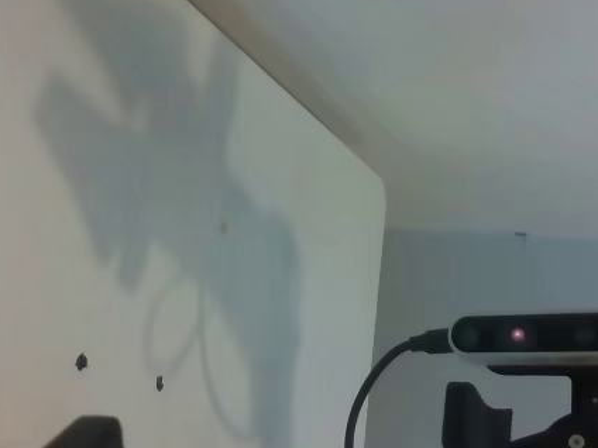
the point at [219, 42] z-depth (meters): 0.47
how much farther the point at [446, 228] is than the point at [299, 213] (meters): 0.41
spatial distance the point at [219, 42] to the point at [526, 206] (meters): 0.49
